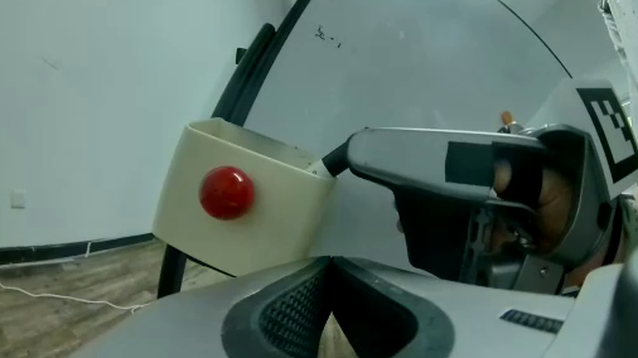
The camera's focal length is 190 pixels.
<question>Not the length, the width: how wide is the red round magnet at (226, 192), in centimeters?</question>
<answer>3.0 centimeters, roughly.</answer>
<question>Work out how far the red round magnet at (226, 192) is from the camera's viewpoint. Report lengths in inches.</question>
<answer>Somewhere near 3.6 inches.</answer>
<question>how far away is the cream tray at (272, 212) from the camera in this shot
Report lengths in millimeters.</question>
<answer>111 millimeters.</answer>
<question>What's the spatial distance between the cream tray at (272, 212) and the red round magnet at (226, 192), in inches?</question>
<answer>About 1.2 inches apart.</answer>
